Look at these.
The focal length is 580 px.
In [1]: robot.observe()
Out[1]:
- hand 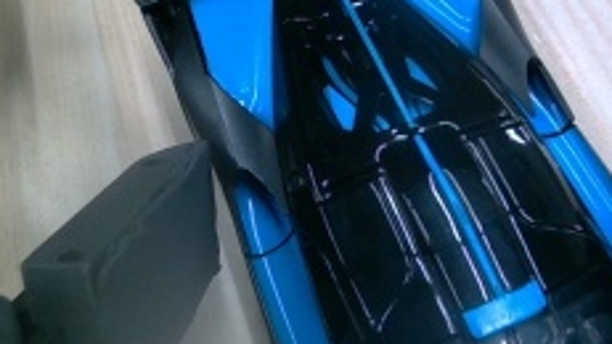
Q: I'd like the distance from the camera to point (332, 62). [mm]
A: 98
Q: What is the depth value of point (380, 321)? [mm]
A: 84
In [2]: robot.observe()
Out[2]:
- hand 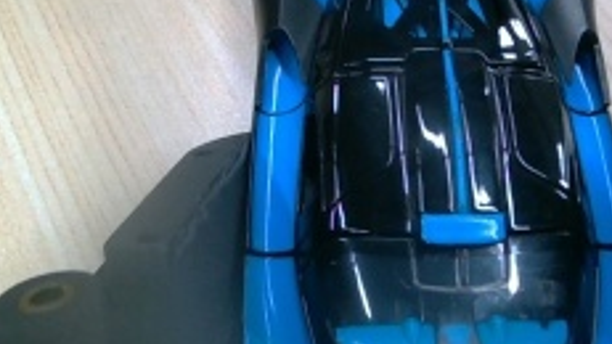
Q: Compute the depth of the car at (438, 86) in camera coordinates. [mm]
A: 75
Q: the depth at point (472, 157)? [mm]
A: 71
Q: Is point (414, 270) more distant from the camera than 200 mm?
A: no
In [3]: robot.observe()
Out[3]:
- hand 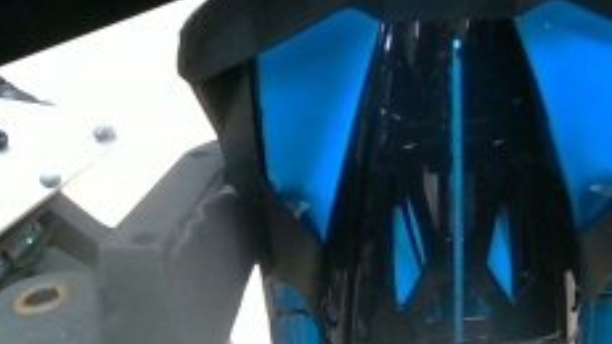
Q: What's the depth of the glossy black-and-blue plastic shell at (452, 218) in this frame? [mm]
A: 78
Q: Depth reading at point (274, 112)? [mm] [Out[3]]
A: 75
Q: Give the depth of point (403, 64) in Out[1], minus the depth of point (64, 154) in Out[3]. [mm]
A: -46
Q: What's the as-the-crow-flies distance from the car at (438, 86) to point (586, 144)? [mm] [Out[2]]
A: 24
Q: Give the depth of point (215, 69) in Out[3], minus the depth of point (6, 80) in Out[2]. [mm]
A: -58
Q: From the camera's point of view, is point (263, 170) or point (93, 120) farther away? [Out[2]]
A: point (93, 120)
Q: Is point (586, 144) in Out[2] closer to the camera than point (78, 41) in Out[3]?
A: yes
